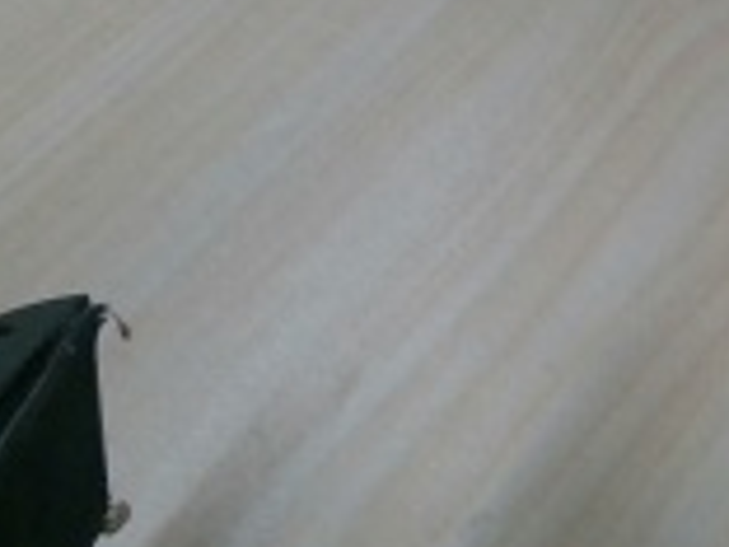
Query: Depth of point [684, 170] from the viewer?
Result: Approx. 148 mm
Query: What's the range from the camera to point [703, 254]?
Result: Approx. 141 mm
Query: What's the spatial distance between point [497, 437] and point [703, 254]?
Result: Approx. 41 mm
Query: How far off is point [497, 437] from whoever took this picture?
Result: Approx. 126 mm
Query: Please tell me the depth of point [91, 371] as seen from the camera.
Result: Approx. 92 mm
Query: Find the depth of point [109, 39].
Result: Approx. 159 mm
